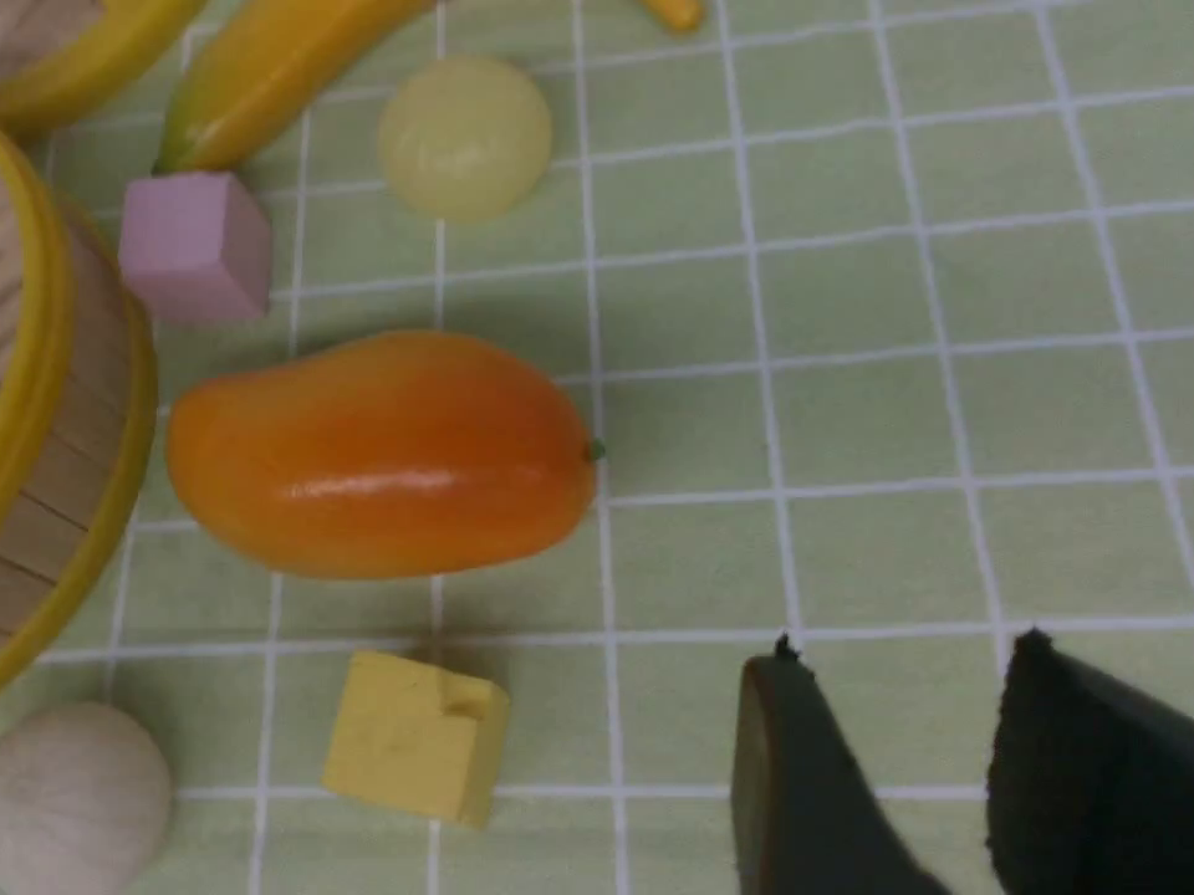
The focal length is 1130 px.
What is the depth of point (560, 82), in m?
0.376
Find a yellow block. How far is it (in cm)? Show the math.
Pixel: (422, 716)
Endpoints: (402, 810), (436, 668)
Span in the image = sqrt((436 - 402)^2 + (810 - 668)^2) = 146 px
Real span: about 3.5 cm
Depth = focal length * real span / span in the image = 1130 * 3.5 / 146 = 27.1 cm
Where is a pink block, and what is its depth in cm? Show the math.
Pixel: (195, 228)
Endpoints: (118, 247), (270, 247)
Span in the image = 270 - 118 = 152 px
Real span: about 4.8 cm
Depth = focal length * real span / span in the image = 1130 * 4.8 / 152 = 35.7 cm
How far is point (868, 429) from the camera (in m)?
0.313
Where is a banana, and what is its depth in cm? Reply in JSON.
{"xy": [290, 41], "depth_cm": 37.5}
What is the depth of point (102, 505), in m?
0.340
